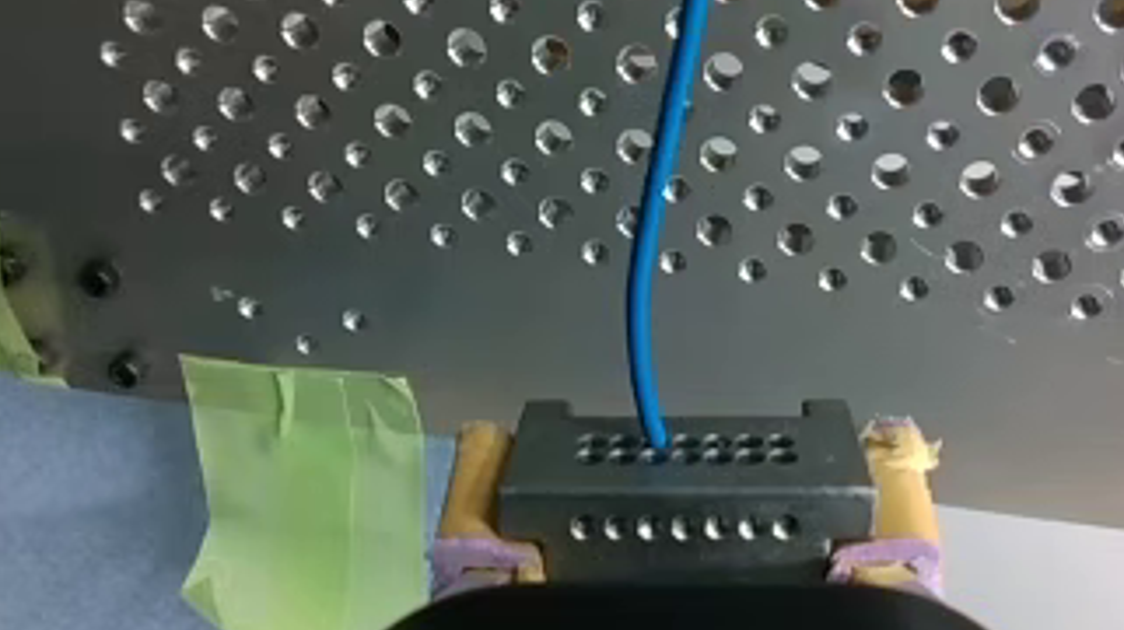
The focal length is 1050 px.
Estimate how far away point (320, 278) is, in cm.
28.3
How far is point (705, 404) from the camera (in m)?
0.286
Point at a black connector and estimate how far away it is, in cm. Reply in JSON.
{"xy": [684, 498], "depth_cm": 11.9}
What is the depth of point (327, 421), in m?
0.309
